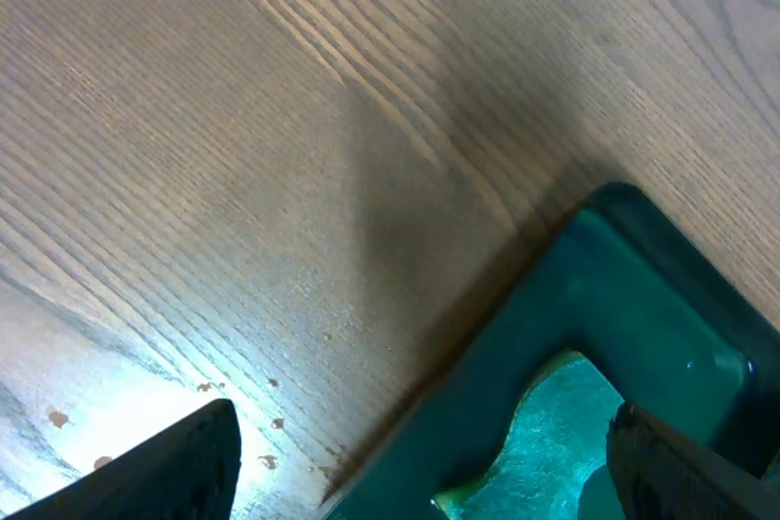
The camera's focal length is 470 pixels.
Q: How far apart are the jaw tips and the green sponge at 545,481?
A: 18.9 centimeters
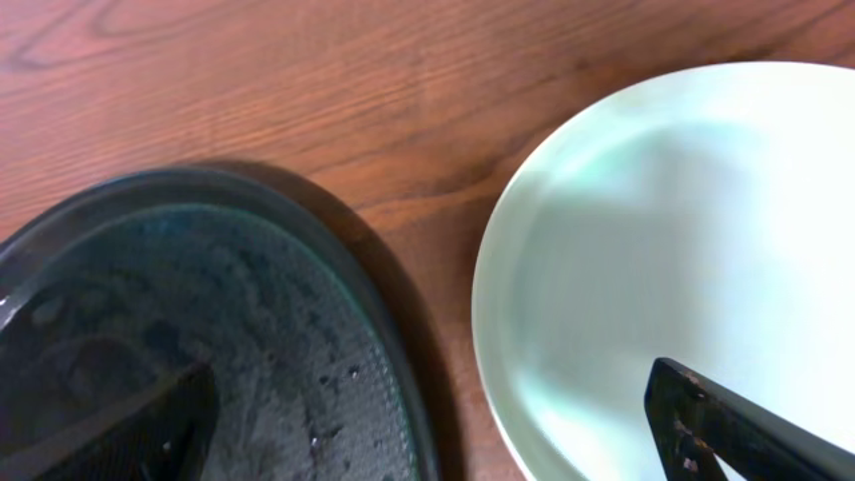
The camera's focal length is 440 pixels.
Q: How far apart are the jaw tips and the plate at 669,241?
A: 13.4 centimeters
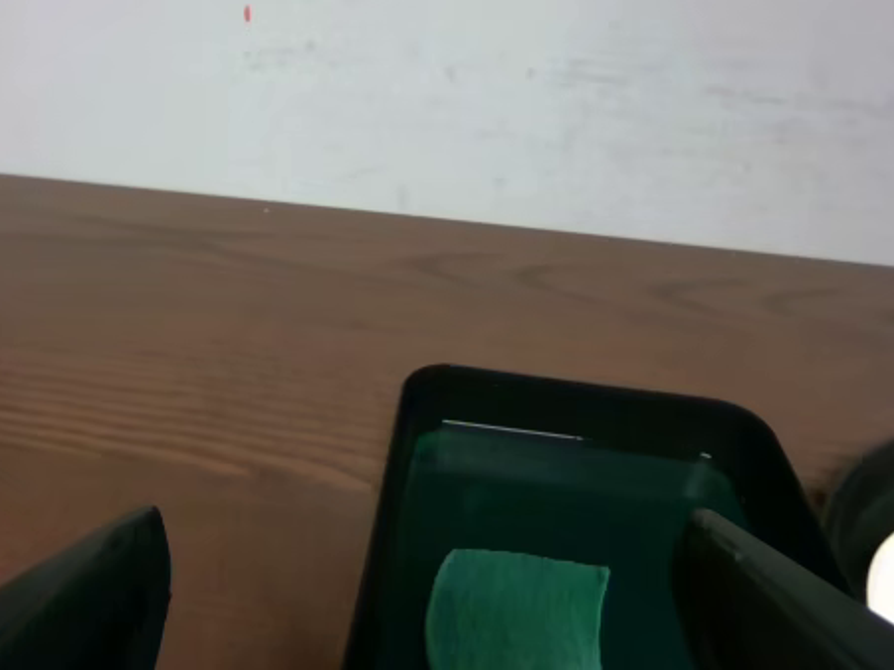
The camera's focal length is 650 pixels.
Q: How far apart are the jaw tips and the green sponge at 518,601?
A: 16.2 centimeters
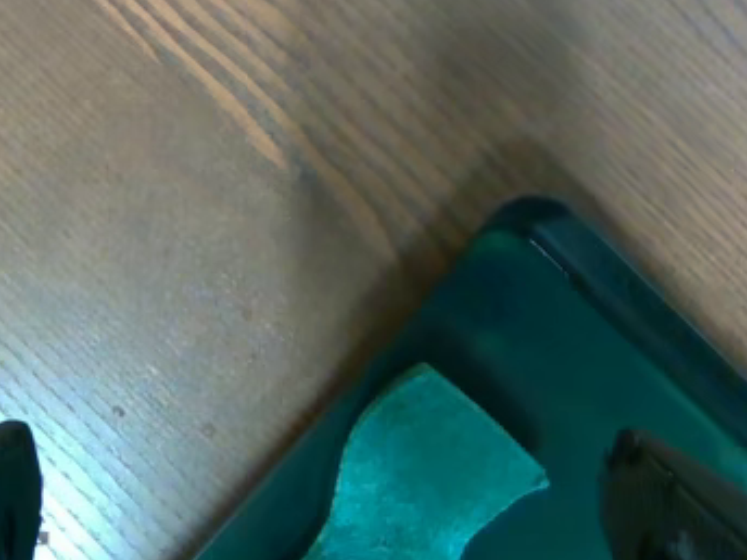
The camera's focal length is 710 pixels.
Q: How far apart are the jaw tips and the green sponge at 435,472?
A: 18.4 centimeters
